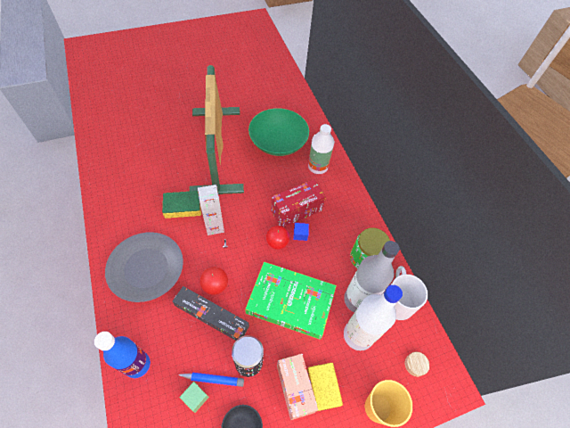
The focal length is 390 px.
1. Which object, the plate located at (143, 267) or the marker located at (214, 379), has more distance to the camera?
the plate
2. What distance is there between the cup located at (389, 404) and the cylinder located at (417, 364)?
0.113 meters
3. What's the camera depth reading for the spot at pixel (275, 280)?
0.997 meters
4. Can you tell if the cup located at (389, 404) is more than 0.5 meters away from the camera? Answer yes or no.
yes
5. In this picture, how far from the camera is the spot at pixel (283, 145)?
1.273 meters
